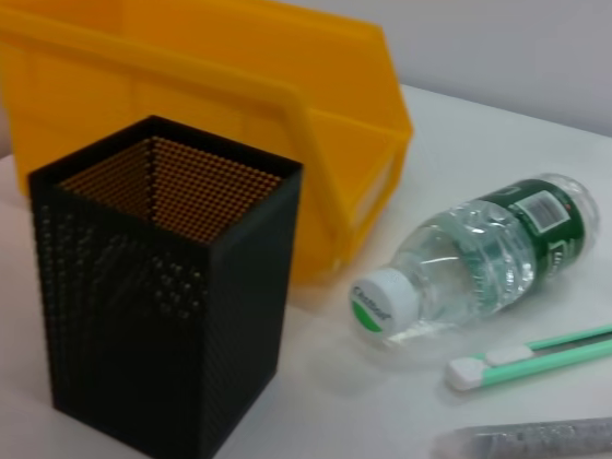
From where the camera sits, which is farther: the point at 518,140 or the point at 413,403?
the point at 518,140

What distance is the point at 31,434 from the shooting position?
26.7 cm

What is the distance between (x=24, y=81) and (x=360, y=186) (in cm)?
18.6

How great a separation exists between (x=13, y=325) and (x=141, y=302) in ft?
0.42

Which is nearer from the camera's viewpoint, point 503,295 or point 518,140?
point 503,295

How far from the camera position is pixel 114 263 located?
0.728ft

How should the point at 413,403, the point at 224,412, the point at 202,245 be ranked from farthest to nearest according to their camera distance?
the point at 413,403
the point at 224,412
the point at 202,245

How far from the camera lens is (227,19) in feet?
1.42

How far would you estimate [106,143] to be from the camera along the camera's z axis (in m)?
0.25

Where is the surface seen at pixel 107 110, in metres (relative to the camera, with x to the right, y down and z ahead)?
(-0.102, -0.061, 0.346)

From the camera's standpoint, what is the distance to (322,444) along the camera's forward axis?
0.28 meters

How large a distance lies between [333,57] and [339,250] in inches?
5.80

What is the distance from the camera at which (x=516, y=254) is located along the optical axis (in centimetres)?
34.8

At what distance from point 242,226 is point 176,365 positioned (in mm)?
56

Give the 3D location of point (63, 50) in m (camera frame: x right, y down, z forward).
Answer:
(-0.121, -0.089, 0.336)

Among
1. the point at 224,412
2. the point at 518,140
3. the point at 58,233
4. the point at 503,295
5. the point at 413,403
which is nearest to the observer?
the point at 58,233

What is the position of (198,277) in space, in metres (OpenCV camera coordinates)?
(-0.034, 0.015, 0.209)

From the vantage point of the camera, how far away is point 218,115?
0.32m

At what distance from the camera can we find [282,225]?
25.2 cm

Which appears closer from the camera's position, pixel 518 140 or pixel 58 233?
pixel 58 233

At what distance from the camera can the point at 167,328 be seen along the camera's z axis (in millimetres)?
226

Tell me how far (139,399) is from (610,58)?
0.57 meters

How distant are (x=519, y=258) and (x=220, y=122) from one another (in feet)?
0.55
